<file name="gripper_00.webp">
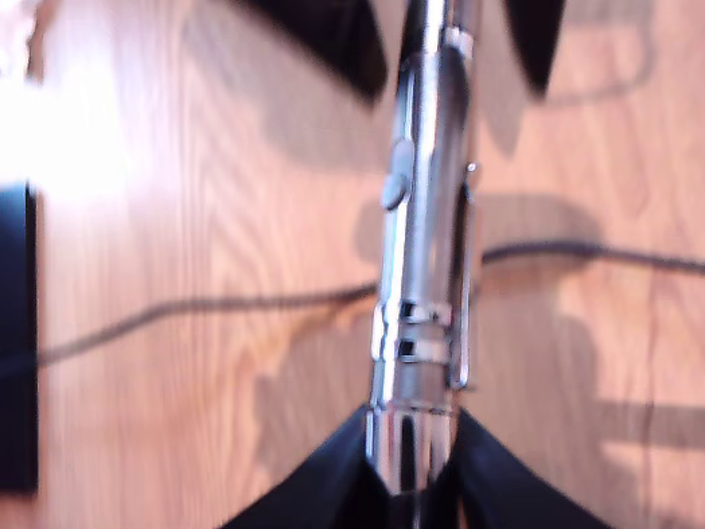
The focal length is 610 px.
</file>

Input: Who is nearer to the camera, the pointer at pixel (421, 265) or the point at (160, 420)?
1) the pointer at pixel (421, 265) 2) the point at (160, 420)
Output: 1
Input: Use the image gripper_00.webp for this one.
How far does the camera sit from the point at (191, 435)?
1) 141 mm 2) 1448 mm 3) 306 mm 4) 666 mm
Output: 3
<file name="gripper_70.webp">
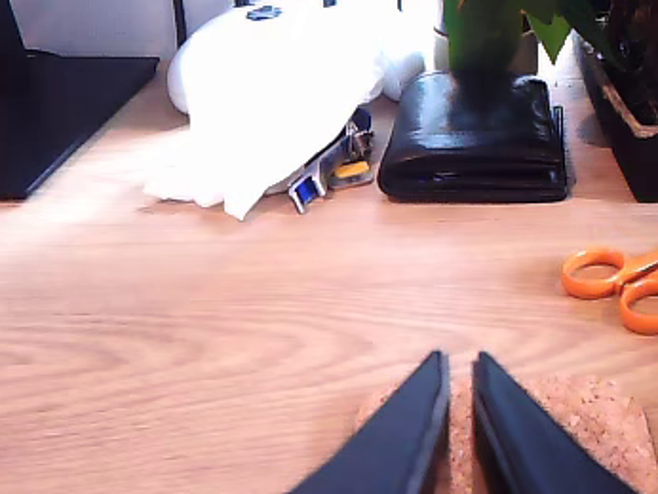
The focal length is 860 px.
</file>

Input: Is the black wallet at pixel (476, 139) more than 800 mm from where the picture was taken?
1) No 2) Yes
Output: 1
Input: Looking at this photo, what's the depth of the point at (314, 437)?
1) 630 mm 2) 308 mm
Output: 2
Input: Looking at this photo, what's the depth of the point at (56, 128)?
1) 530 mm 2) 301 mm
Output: 1
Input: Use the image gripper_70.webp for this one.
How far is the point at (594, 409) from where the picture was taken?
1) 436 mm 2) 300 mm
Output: 2
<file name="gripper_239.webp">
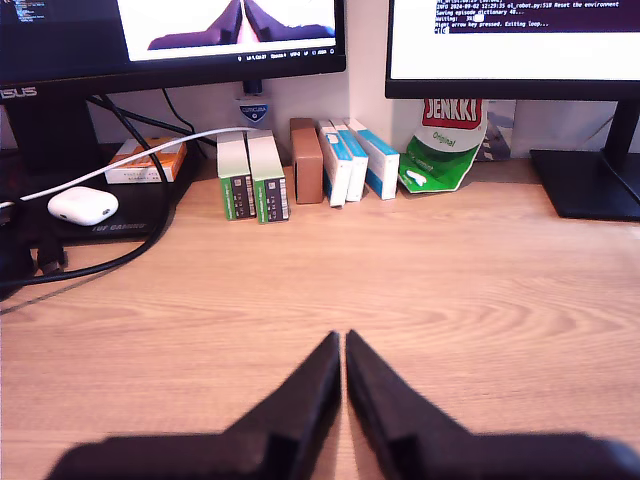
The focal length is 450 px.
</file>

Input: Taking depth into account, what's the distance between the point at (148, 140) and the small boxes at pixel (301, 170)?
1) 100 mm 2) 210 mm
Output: 2
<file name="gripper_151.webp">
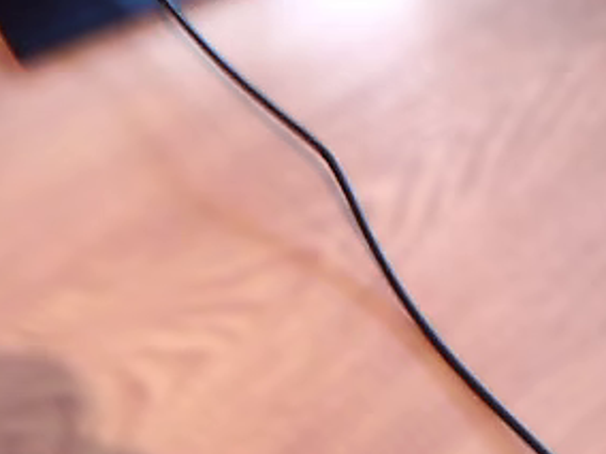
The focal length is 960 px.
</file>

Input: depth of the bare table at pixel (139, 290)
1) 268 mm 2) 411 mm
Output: 2
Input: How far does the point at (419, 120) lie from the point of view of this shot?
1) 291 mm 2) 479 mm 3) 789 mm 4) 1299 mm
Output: 2
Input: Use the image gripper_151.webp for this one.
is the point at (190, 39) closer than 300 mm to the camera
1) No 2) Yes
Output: 1
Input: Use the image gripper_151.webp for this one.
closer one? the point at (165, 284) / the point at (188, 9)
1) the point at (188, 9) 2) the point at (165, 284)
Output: 2
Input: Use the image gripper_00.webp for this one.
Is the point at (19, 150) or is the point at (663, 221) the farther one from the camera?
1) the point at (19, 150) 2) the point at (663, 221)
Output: 1
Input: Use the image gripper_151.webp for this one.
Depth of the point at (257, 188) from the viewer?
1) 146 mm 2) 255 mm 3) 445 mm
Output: 3
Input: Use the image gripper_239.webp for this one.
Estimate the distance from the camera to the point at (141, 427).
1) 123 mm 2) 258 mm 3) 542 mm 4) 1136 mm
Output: 2
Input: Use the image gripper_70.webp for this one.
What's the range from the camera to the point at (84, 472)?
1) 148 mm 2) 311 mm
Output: 2
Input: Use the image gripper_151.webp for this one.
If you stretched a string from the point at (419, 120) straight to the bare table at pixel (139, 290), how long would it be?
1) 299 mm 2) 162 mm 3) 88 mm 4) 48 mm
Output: 2
